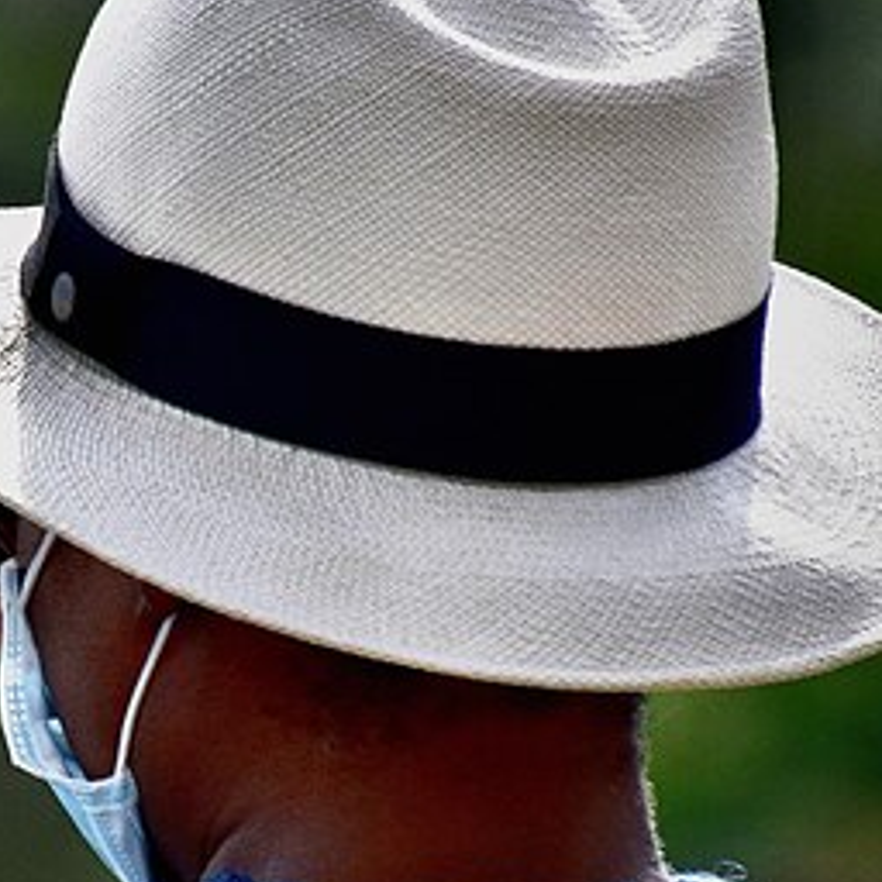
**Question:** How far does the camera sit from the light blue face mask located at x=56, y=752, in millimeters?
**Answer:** 1350 millimeters

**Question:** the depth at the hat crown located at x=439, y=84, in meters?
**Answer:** 1.300 meters

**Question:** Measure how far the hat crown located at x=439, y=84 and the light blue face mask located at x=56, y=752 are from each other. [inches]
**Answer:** 7.8 inches

